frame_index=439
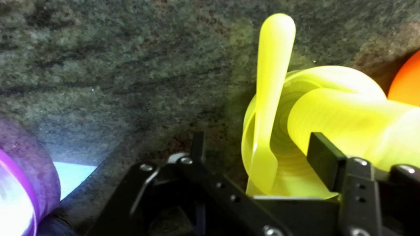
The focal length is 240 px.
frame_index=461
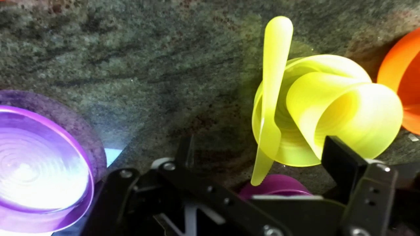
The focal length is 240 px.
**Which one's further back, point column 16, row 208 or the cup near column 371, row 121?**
The more distant is point column 16, row 208.

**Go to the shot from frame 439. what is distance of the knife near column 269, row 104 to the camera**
The camera is 0.157 m from the knife near column 269, row 104.

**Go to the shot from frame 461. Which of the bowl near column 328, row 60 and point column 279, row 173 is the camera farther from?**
It would be point column 279, row 173.

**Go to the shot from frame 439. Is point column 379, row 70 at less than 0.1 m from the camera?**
No.

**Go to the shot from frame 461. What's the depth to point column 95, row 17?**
That's 0.231 m.

